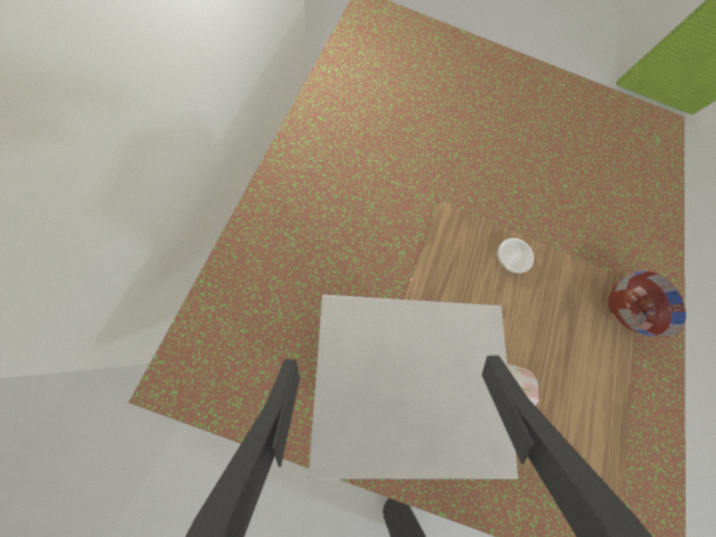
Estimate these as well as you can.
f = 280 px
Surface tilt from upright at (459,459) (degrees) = 90
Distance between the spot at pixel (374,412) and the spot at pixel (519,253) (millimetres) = 387
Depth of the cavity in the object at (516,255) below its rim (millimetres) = 10
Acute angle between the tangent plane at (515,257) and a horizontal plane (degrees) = 0
